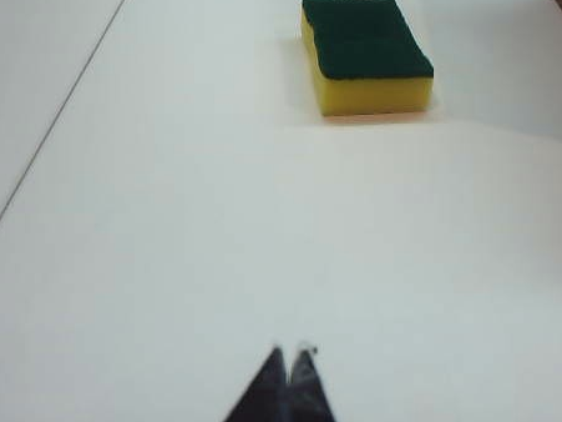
Q: tool tip to the sponge located at <371, 69>, distance please
Options: 263 mm | 127 mm
A: 263 mm
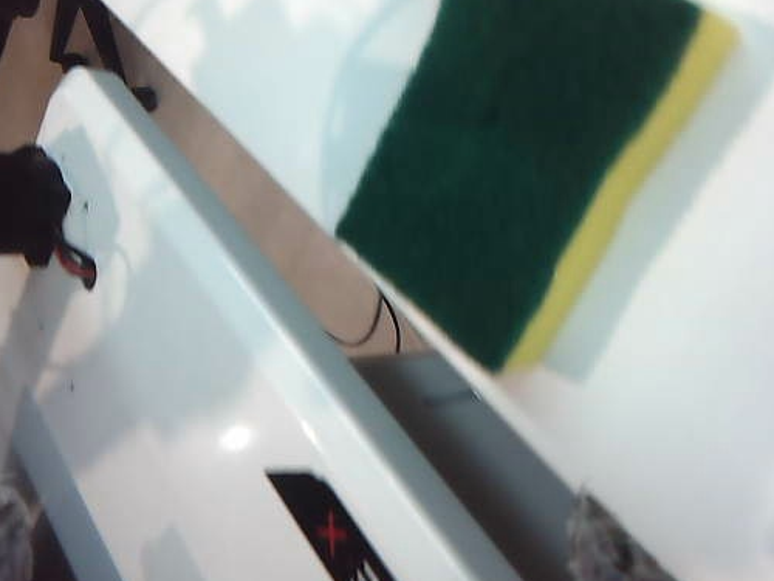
Q: tool tip to the sponge located at <564, 68>, distance please
Options: 122 mm | 313 mm | 76 mm | 195 mm
A: 122 mm
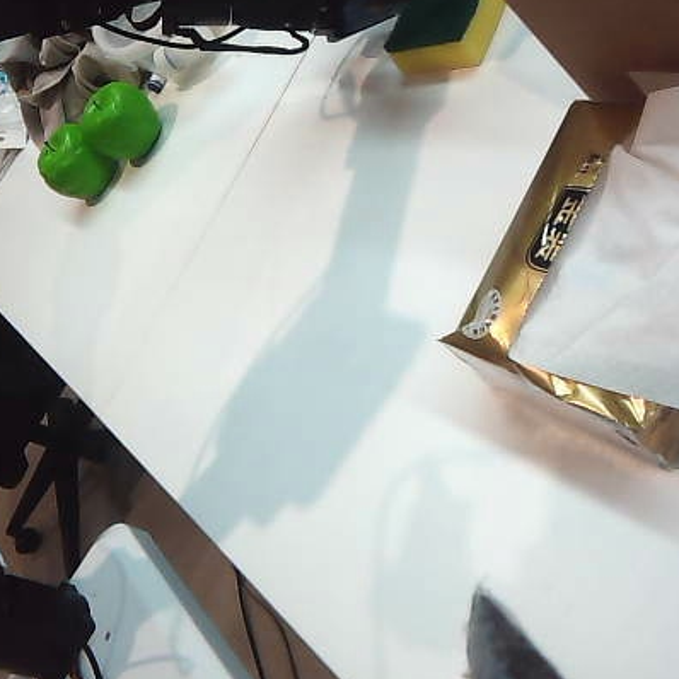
Q: tool tip to the tissue pack located at <647, 427>, distance please
Options: 244 mm | 60 mm | 493 mm | 120 mm
A: 244 mm
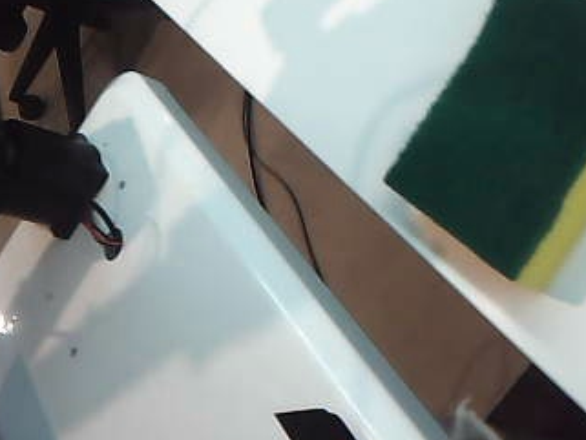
Q: tool tip to the sponge located at <568, 73>, distance please
Options: 126 mm | 450 mm | 238 mm | 852 mm
A: 238 mm
